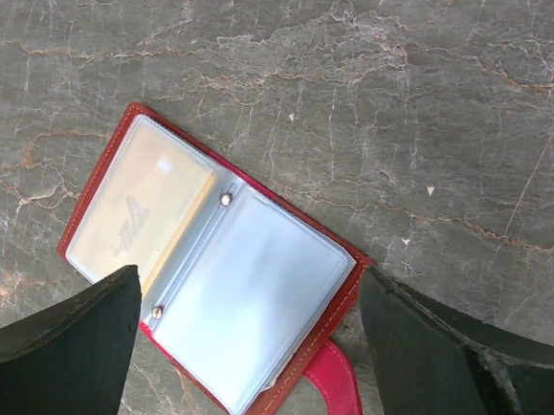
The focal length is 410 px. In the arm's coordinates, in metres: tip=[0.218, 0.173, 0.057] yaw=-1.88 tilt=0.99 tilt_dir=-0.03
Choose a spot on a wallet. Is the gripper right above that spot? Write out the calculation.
Wallet: at (251, 274)
Spot straight below the gripper: (286, 266)
Gap right in the image: about -0.019 m
Gap up in the image: about -0.004 m
Image right, in the arm's axes = (cos(yaw), sin(yaw)) = (cos(-1.88), sin(-1.88)) = (-0.304, -0.953)
Image up, in the arm's axes = (-sin(yaw), cos(yaw)) = (0.953, -0.304)
Move = gap right * image right + gap up * image up = -0.019 * (-0.304, -0.953) + (-0.004) * (0.953, -0.304) = (0.002, 0.019) m
Goal = tip + move = (0.218, 0.173) + (0.002, 0.019) = (0.220, 0.192) m
Distance to move = sqrt(0.002^2 + 0.019^2) = 0.019 m
Lined up (within 0.02 m)? 0.019 < 0.02, so yes
